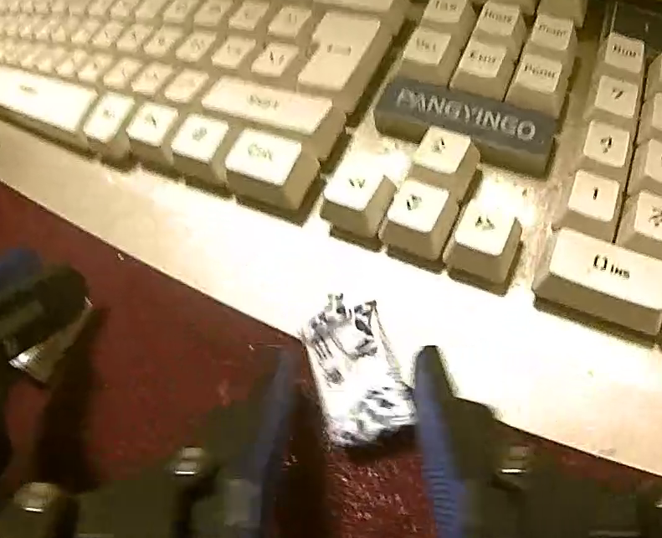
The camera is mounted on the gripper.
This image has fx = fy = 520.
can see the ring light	False
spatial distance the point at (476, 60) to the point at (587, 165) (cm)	5
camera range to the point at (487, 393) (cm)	13
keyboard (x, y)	(272, 99)
